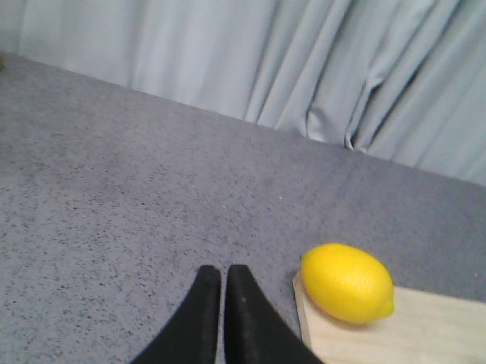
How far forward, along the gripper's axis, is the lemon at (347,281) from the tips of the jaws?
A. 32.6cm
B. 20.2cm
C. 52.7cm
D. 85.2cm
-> B
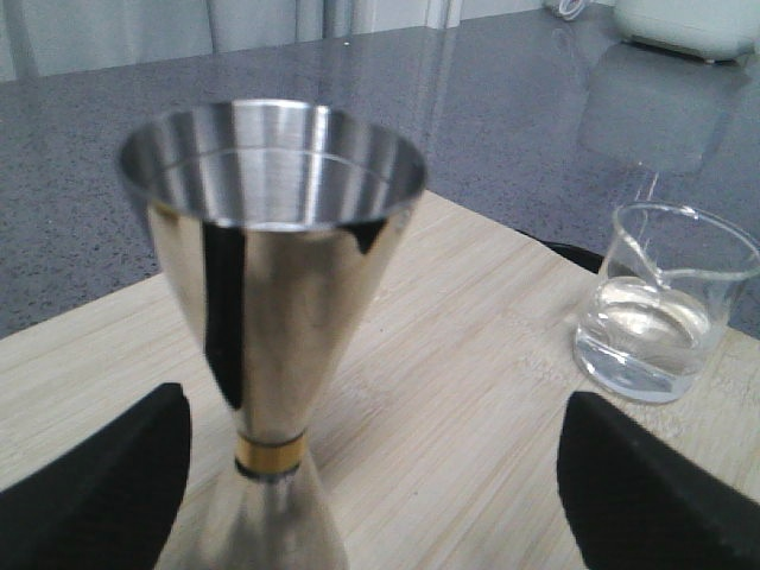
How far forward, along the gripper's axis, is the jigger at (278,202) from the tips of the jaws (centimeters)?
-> 1.5cm.
